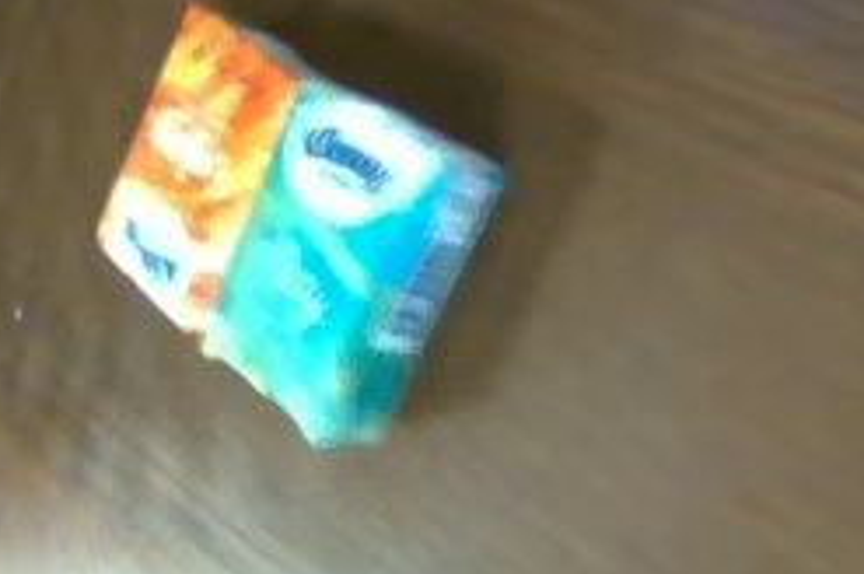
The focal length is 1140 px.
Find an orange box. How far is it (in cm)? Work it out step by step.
Position in the image: (218, 106)
Opposite edges: (147, 289), (247, 31)
Apparent size = sqrt((247 - 147)**2 + (289 - 31)**2) = 277 px
True size ~ 7.5 cm
Depth = focal length * true size / apparent size = 1140 * 7.5 / 277 = 30.9 cm
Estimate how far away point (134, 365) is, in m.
0.349
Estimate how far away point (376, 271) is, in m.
0.264
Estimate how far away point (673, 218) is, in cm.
25.0
